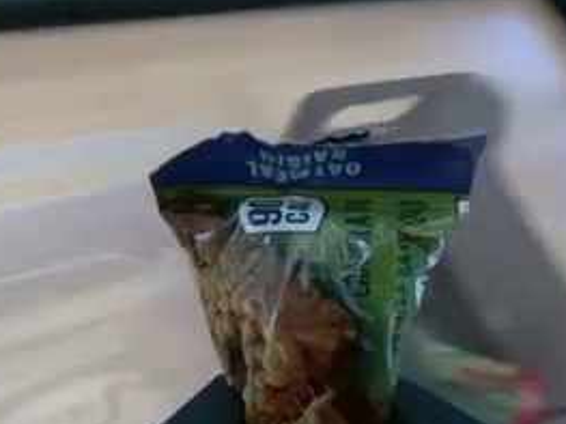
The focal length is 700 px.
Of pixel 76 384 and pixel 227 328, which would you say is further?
pixel 76 384

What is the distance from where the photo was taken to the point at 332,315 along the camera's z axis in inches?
3.47

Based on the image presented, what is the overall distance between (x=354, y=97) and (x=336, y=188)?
243mm

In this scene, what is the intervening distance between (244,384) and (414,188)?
0.034 metres

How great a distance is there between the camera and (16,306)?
0.276 metres

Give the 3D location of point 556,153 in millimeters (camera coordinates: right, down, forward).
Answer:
(194, -40, 524)

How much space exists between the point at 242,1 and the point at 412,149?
36.2 cm

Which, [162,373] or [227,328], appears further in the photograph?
[162,373]

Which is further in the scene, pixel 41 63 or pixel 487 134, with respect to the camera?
pixel 487 134

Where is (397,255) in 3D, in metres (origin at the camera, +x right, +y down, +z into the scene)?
(0.014, 0.006, 0.089)

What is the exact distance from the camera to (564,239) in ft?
1.561

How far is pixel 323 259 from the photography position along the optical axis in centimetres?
8.8

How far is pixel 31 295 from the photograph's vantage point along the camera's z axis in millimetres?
282

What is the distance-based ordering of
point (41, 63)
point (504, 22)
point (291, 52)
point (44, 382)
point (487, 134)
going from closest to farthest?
point (44, 382), point (41, 63), point (487, 134), point (291, 52), point (504, 22)

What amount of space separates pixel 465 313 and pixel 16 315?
0.239m

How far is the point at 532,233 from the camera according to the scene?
36.9 centimetres

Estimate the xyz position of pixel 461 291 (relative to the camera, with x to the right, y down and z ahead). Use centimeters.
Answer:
(9.8, 4.5, 39.5)

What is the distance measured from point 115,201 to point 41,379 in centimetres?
9.5

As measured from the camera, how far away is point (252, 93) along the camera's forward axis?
1.333ft

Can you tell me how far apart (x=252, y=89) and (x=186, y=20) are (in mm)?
56

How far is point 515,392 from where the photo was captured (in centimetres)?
34.2

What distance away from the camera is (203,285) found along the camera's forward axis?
9.4 cm

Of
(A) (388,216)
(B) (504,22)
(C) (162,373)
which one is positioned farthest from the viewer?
(B) (504,22)
